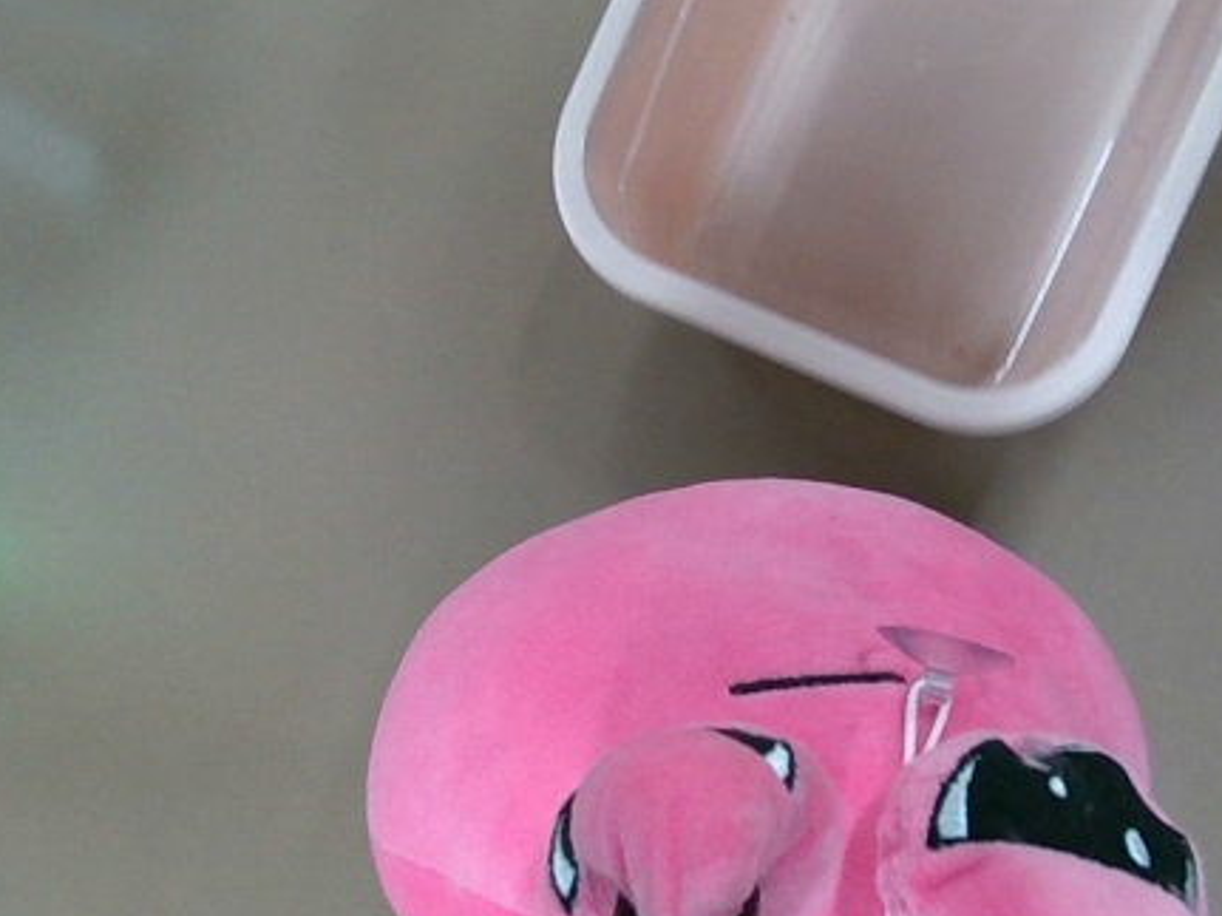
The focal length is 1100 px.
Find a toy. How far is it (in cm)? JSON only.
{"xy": [800, 693], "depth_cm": 20.2}
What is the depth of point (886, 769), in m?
0.190
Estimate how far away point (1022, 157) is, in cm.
55.4
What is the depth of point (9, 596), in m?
0.596
